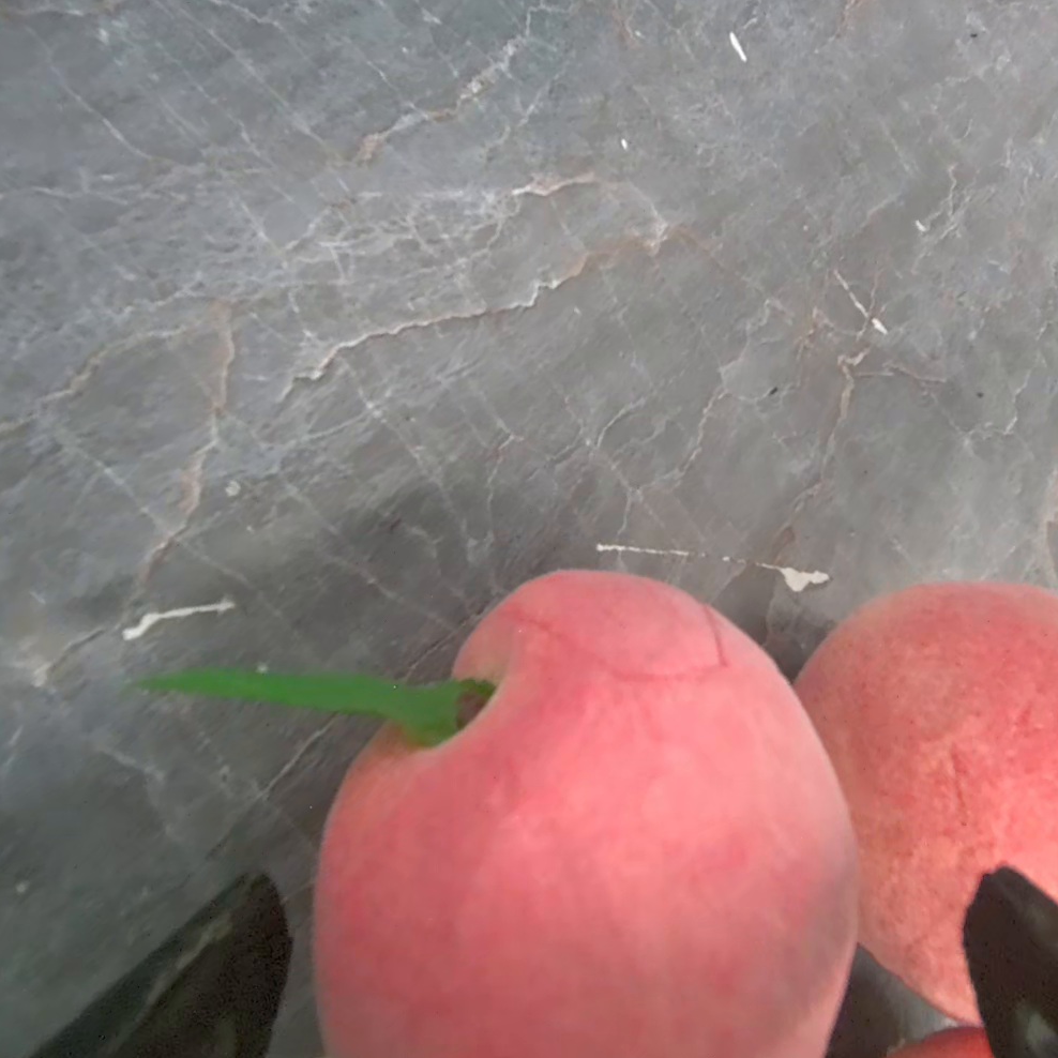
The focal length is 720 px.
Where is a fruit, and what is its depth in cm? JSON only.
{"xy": [590, 873], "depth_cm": 7.2}
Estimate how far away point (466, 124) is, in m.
0.16
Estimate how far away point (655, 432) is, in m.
0.17
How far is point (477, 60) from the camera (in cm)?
17.0
